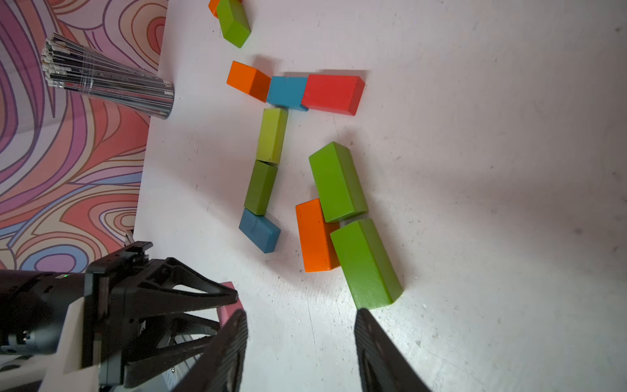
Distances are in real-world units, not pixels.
Straight-line distance, point (249, 300) to point (441, 129): 28 cm.
Straight-line distance, point (332, 62) to point (383, 211): 15 cm.
From where the picture was taken, point (383, 211) is about 19 cm away.
The depth of point (163, 154) is 52 cm.
In this image, the depth of point (546, 287) is roughly 13 cm.
Depth-wise, of point (332, 62) and point (467, 378), the nearer is point (467, 378).
